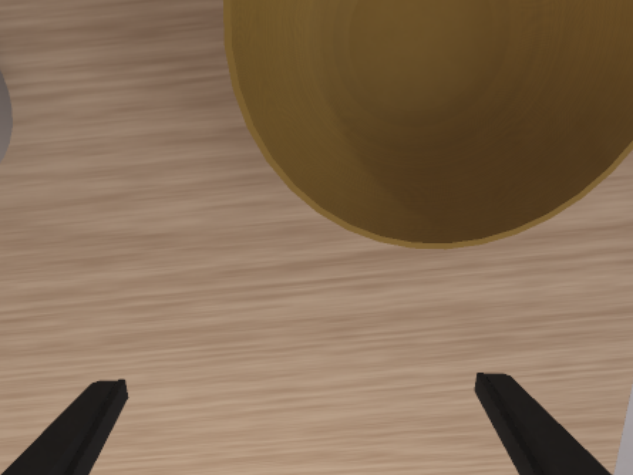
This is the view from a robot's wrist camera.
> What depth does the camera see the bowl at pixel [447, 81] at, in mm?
245 millimetres.
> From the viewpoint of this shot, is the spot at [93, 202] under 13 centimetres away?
Nope.
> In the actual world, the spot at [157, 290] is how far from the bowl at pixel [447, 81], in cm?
22 centimetres.
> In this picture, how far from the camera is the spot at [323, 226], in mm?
280 millimetres.
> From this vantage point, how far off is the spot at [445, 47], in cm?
24 centimetres.
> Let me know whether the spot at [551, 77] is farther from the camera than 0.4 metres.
Nope.
